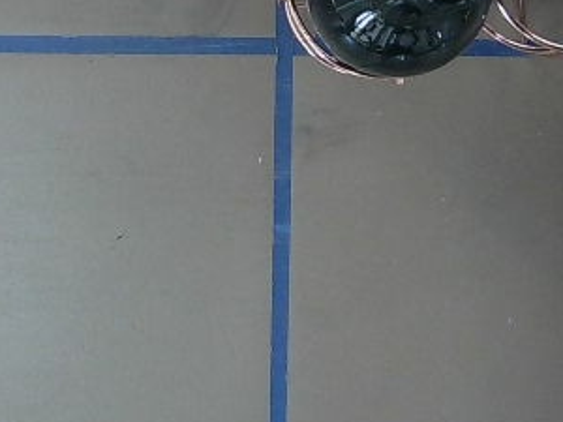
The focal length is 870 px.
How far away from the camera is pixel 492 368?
1.682 ft

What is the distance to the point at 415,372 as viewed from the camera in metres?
0.514

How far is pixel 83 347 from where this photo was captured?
515 mm

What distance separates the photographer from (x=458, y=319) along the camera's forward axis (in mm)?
508

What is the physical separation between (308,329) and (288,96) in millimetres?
136

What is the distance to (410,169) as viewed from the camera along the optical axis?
0.492 m

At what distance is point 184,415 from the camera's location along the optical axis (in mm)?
521

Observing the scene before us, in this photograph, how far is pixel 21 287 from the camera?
509mm

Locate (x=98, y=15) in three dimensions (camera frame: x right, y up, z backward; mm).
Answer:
(-102, 109, -479)

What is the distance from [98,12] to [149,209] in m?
0.114

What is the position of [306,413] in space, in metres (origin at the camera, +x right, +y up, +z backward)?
(0.015, -0.119, -0.520)

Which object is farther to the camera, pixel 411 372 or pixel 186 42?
pixel 411 372

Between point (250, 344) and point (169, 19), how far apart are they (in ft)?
0.630

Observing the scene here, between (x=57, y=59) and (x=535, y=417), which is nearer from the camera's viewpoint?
(x=57, y=59)

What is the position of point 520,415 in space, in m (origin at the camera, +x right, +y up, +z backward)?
(0.141, -0.120, -0.518)

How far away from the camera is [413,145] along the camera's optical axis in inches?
19.27

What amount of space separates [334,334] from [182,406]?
9.9 centimetres

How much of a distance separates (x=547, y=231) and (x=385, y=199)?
0.095 metres

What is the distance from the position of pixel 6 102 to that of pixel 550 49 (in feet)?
0.986

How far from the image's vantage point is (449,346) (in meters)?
0.511
